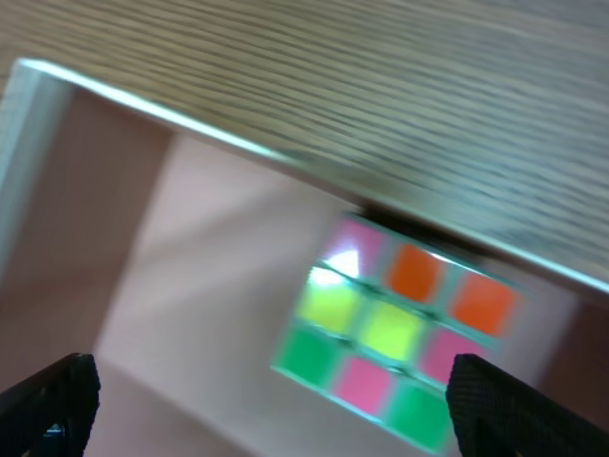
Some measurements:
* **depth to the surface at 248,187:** 0.19 m
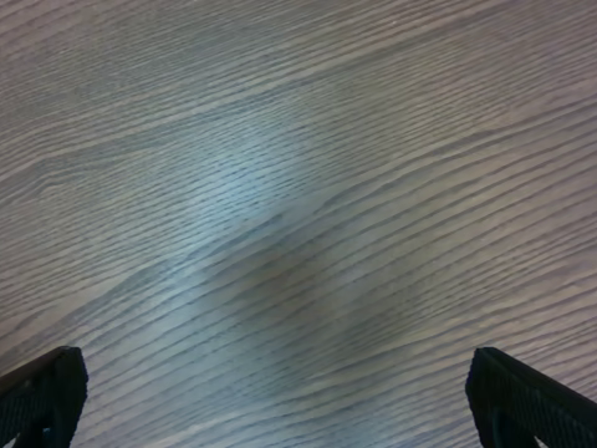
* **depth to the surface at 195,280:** 0.29 m
